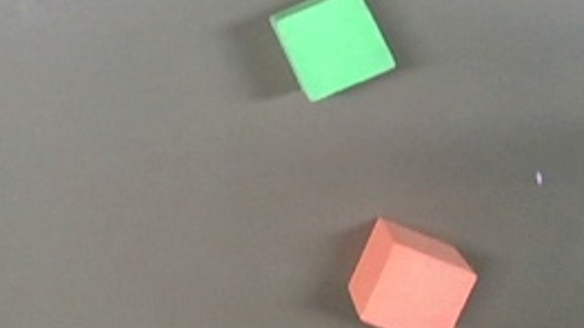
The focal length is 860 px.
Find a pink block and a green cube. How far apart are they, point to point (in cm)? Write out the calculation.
Pink block: at (411, 280), depth ≈ 59.0 cm
Green cube: at (329, 34), depth ≈ 56.9 cm
Gap in the image plane ≈ 17.9 cm
Depth gap = 59.0 − 56.9 = 2.1 cm
Distance = √(gap in the image plane² + depth gap²) = √(17.9² + 2.1²) = 18.0 cm
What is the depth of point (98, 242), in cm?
65.4
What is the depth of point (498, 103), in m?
0.630
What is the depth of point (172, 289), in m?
0.657
